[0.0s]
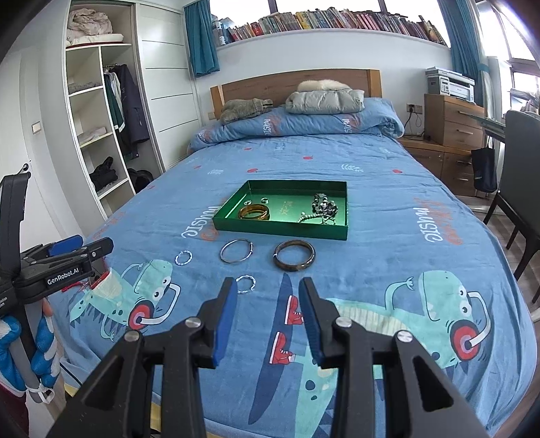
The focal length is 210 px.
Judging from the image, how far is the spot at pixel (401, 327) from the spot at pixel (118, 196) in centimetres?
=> They're about 188.0 cm apart.
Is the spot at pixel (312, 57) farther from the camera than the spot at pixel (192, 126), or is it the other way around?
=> The spot at pixel (192, 126) is farther.
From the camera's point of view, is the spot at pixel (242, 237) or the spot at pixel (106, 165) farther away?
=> The spot at pixel (106, 165) sits farther back.
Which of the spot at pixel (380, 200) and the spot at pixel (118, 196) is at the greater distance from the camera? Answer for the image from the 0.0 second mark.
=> My answer is the spot at pixel (118, 196).
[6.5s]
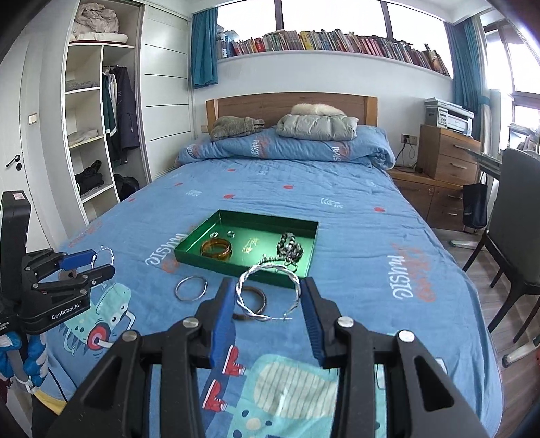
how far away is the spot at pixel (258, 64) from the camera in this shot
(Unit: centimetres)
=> About 156.0 cm.
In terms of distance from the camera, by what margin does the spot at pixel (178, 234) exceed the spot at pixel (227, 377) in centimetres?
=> Looks like 34.2 cm.
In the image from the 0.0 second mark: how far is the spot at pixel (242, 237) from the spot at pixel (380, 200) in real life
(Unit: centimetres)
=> The distance is about 37.0 cm.
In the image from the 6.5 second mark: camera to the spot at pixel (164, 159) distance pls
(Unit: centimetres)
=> Roughly 165.3 cm from the viewpoint.
